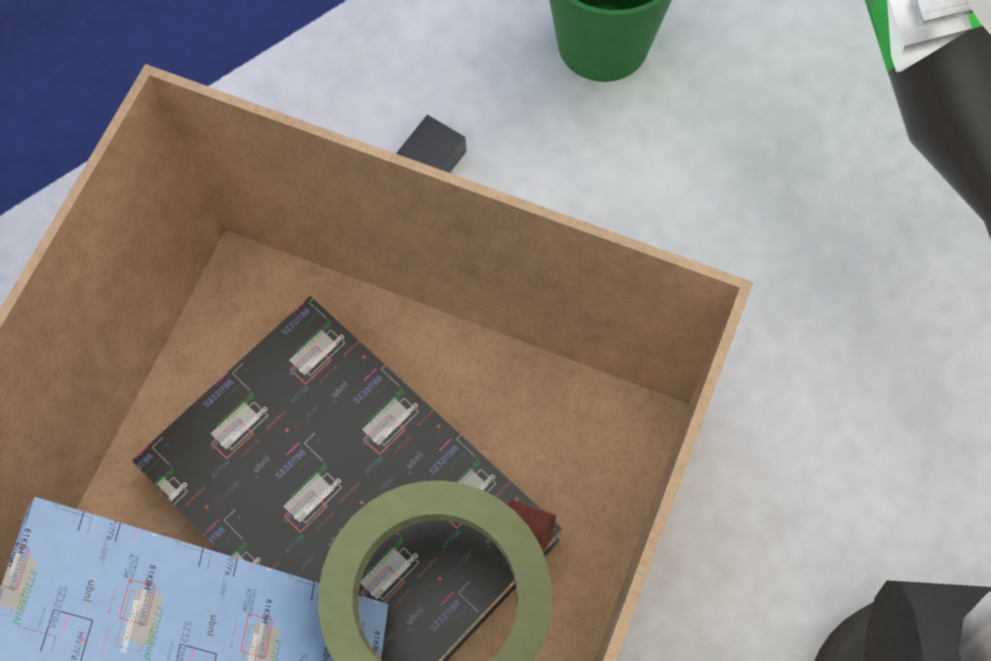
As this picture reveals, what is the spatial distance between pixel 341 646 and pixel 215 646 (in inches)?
2.20

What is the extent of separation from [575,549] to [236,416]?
0.20 m

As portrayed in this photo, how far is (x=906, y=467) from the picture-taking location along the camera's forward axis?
26.87 inches

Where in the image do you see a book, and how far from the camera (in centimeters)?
(321, 465), 65.2 centimeters

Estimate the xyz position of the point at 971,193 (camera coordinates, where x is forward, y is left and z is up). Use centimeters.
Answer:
(61.4, -23.6, 6.8)

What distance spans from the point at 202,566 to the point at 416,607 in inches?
4.46

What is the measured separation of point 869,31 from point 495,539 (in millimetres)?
428

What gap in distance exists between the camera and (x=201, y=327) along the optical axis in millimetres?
715

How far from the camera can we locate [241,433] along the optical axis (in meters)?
0.66

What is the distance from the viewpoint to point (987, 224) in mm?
618

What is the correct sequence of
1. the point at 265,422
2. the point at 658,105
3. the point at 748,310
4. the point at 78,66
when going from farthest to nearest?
the point at 78,66 → the point at 658,105 → the point at 748,310 → the point at 265,422

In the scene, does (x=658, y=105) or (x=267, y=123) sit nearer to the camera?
(x=267, y=123)

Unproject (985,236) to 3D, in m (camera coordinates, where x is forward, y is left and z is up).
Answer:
(0.732, -0.290, 0.056)

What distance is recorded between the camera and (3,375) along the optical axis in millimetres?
553

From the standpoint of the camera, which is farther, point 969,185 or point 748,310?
point 748,310

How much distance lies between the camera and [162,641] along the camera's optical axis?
21.43 inches

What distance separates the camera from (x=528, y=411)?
2.276 ft

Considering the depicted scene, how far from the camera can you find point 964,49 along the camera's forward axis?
23.33 inches
